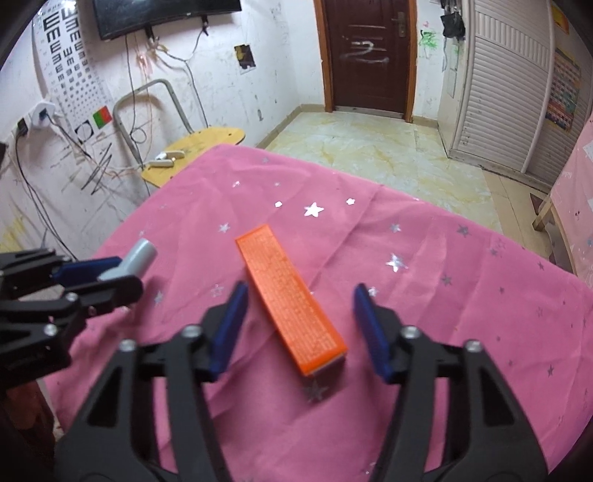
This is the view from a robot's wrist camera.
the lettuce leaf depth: No lettuce leaf in view.
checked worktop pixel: Not in view.
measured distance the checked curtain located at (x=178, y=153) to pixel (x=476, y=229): Not in this picture.
